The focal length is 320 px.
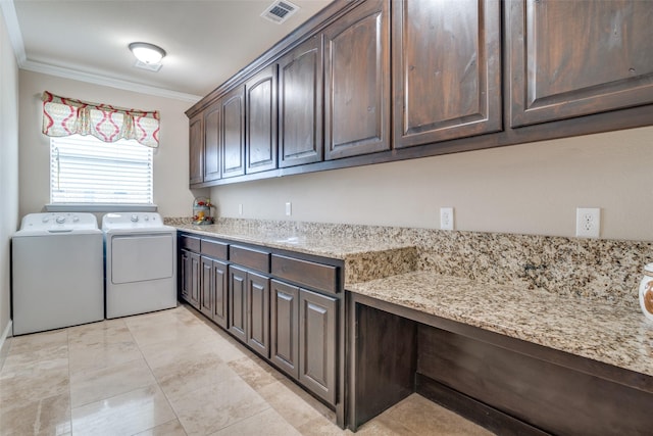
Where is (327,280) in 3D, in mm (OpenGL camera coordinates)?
(3, -327, -1703)

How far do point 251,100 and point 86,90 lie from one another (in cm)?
214

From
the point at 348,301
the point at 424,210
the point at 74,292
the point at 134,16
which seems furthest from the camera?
the point at 74,292

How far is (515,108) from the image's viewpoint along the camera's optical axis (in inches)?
49.5

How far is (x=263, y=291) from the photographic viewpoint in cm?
223

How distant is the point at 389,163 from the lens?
218cm

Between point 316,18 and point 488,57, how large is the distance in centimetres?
128

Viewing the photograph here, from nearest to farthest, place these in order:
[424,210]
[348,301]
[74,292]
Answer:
[348,301] < [424,210] < [74,292]

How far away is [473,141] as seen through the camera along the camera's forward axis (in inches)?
55.2

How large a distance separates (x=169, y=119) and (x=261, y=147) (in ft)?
7.03

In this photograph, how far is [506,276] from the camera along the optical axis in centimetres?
155

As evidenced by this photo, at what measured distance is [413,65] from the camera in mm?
1590

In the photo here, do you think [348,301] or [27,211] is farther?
[27,211]

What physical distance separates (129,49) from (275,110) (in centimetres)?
163

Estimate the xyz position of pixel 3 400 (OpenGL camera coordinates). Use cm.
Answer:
(-186, -105, -187)

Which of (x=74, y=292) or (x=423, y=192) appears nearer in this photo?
(x=423, y=192)

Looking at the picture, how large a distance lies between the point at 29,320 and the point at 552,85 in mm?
4120

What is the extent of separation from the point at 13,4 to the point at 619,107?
12.1 ft

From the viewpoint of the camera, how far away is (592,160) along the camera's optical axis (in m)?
1.35

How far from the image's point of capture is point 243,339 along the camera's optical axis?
2.48 metres

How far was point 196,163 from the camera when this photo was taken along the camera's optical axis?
4.14 meters

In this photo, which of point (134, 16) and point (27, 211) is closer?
point (134, 16)

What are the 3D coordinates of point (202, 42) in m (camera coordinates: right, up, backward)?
(-1.09, 1.54, -2.85)
